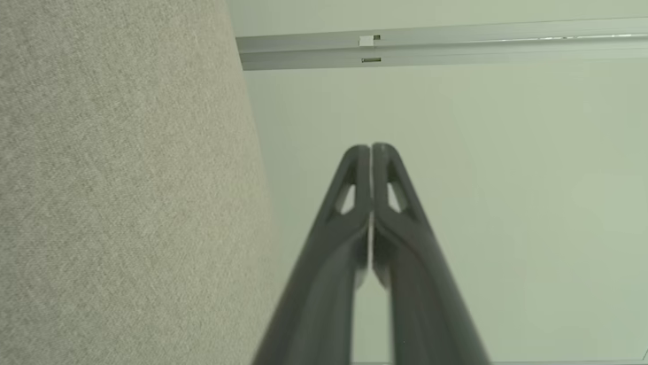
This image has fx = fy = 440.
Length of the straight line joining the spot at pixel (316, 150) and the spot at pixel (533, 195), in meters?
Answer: approximately 0.444 meters
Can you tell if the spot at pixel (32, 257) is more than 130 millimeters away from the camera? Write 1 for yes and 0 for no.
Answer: 1
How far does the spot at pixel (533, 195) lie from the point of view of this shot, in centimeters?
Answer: approximately 83.3 centimeters
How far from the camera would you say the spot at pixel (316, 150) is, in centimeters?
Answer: approximately 87.2 centimeters
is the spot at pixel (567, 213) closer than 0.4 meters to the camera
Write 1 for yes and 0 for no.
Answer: 0
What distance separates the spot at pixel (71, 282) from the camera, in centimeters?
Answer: approximately 20.8 centimeters
